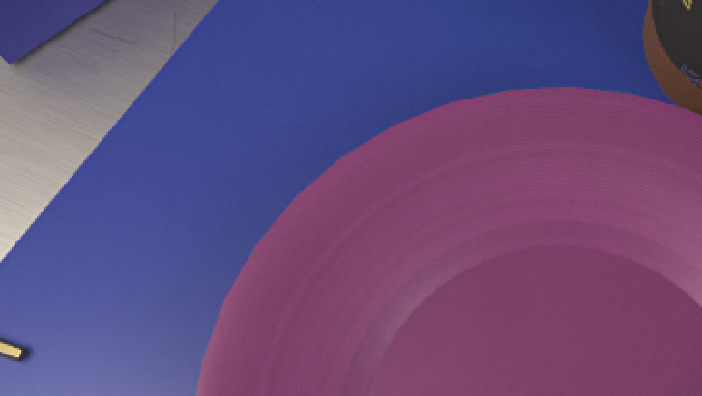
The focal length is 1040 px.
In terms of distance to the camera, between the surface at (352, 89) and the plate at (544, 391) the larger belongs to the surface at (352, 89).
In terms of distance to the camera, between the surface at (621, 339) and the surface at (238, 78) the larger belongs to the surface at (238, 78).
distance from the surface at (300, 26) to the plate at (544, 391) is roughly 4 inches
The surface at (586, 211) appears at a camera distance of 9 inches.
